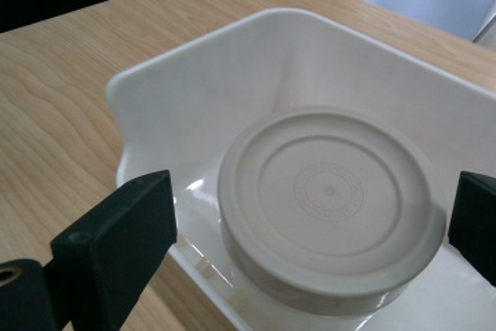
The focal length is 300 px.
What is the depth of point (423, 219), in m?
0.10
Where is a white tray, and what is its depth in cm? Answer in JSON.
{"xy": [284, 61], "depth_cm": 20.7}
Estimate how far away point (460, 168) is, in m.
0.16
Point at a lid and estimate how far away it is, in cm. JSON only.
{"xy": [331, 196], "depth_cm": 10.8}
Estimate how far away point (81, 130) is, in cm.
23.8
